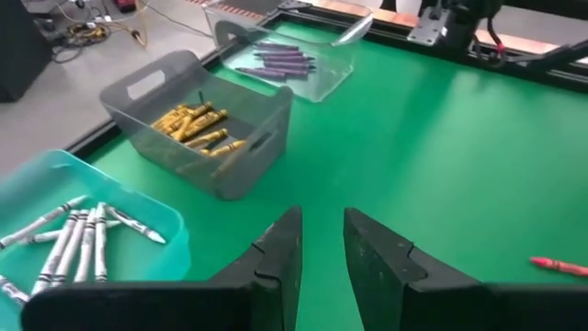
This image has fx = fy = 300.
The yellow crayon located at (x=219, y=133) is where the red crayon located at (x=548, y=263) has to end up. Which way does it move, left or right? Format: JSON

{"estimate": "left"}

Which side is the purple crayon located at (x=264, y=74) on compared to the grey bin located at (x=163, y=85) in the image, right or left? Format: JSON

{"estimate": "right"}

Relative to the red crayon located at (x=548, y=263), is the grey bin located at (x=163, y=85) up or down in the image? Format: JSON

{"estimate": "up"}

